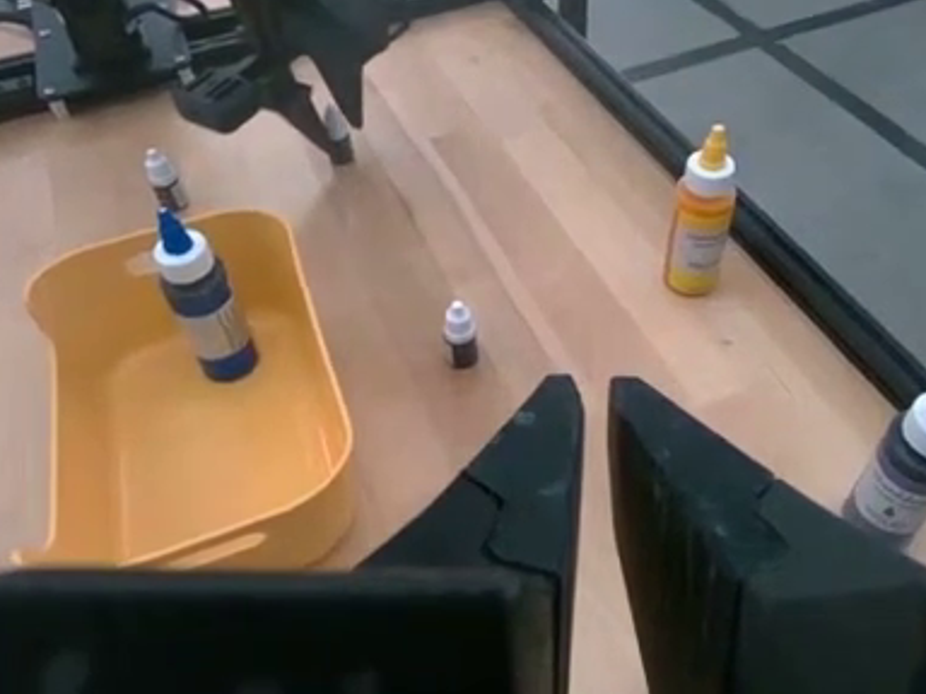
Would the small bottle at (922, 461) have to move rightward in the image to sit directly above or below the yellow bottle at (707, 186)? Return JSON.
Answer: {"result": "no"}
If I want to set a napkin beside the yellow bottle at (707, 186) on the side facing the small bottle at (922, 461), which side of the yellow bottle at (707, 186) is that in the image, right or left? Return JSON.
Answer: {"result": "right"}
